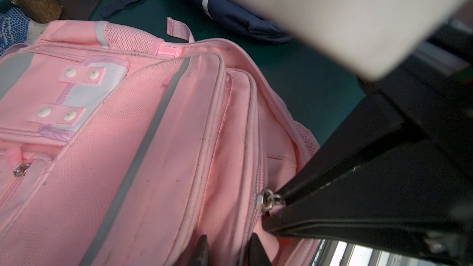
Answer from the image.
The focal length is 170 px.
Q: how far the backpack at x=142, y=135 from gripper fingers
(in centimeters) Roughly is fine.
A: 10
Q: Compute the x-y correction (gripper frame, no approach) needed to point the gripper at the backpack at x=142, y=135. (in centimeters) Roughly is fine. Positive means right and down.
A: -7, -2
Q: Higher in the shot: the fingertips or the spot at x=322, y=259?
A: the fingertips
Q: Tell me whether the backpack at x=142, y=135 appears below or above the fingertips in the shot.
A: above
